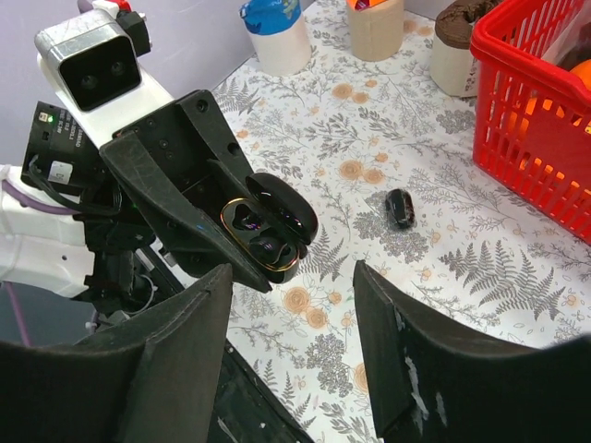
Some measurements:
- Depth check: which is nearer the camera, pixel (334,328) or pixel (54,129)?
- pixel (54,129)
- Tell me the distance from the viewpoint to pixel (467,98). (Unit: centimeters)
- about 62.6 cm
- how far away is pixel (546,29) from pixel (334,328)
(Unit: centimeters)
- about 47.0 cm
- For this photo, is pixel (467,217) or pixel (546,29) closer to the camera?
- pixel (546,29)
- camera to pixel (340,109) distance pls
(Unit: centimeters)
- about 68.2 cm
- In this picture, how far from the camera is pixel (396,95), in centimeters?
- about 66.5 cm
